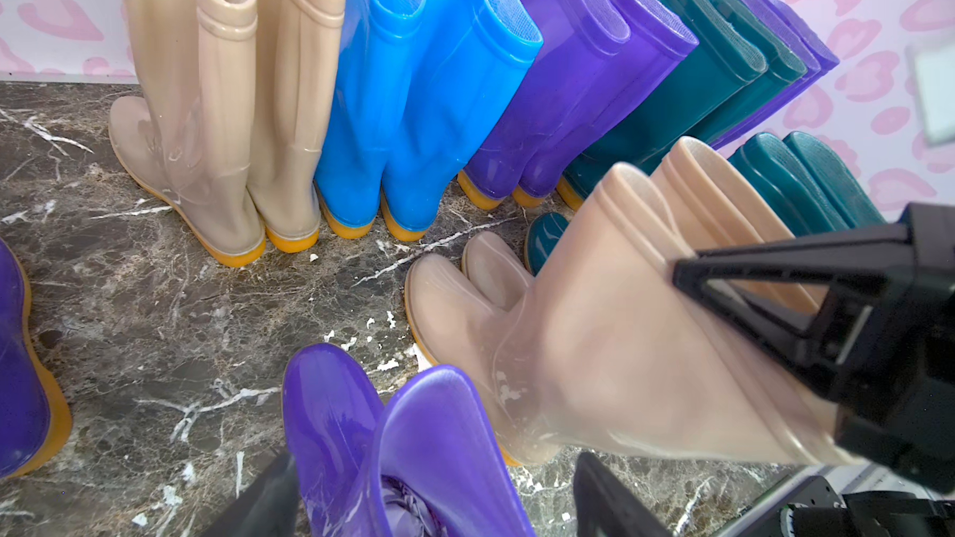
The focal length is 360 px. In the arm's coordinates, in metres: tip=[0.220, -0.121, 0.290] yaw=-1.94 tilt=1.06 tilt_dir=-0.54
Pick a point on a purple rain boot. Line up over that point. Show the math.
Purple rain boot: pixel (21, 407)
Spot straight below the gripper: (343, 498)
Error right in the picture ≈ -0.236 m
Error up in the picture ≈ 0.049 m
Picture right, in the arm's axes = (cos(yaw), sin(yaw)) = (cos(-1.94), sin(-1.94)) = (-0.361, -0.933)
Picture up, in the arm's axes = (-sin(yaw), cos(yaw)) = (0.933, -0.361)
Move = error right × picture right + error up × picture up = -0.236 × (-0.361, -0.933) + 0.049 × (0.933, -0.361) = (0.131, 0.202) m
Goal = tip + move = (0.220, -0.121) + (0.131, 0.202) = (0.351, 0.081) m
Length of the move = √(0.131² + 0.202²) = 0.241 m
Lined up to begin with (within 0.02 m)? 0.241 ≥ 0.02, so no
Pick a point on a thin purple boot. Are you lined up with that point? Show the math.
Thin purple boot: pixel (586, 33)
Spot straight below the gripper: (343, 498)
Error right in the picture ≈ 0.146 m
Error up in the picture ≈ 0.327 m
Picture right, in the arm's axes = (cos(yaw), sin(yaw)) = (cos(-1.94), sin(-1.94)) = (-0.361, -0.933)
Picture up, in the arm's axes = (-sin(yaw), cos(yaw)) = (0.933, -0.361)
Move = error right × picture right + error up × picture up = 0.146 × (-0.361, -0.933) + 0.327 × (0.933, -0.361) = (0.252, -0.254) m
Goal = tip + move = (0.220, -0.121) + (0.252, -0.254) = (0.472, -0.375) m
Length of the move = √(0.252² + (-0.254)²) = 0.358 m
Lined up (within 0.02 m)? 0.358 ≥ 0.02, so no
